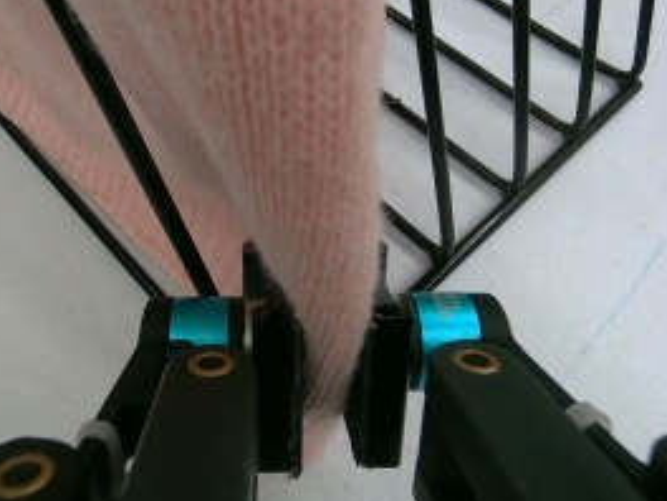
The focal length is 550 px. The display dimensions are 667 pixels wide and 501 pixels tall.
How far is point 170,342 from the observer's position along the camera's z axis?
0.084 meters

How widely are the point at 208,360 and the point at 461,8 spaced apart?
175mm

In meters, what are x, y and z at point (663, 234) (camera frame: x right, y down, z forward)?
(0.091, -0.005, 0.168)

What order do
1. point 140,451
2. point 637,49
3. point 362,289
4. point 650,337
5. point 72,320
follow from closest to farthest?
1. point 140,451
2. point 362,289
3. point 72,320
4. point 650,337
5. point 637,49

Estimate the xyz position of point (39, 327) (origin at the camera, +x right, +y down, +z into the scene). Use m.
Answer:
(-0.075, 0.020, 0.130)

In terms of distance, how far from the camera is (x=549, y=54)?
196 millimetres

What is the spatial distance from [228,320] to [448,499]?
4.0cm

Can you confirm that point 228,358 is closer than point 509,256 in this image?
Yes

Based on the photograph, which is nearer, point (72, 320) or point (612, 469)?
point (612, 469)

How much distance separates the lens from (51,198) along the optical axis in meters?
0.147

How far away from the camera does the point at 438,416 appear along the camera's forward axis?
0.245ft

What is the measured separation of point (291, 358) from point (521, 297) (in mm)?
89

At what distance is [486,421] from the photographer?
0.211ft

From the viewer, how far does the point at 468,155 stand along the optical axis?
16.9 centimetres

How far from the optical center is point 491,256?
15.7cm

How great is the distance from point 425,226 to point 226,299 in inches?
3.22

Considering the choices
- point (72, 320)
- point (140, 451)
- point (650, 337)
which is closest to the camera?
point (140, 451)

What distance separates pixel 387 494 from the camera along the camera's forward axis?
0.407ft

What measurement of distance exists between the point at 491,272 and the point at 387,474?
2.38 inches

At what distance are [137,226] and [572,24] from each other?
0.542 feet

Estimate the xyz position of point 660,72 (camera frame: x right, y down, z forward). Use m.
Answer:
(0.106, -0.059, 0.199)

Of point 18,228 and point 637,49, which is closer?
point 18,228

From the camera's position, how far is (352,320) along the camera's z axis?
8.3cm
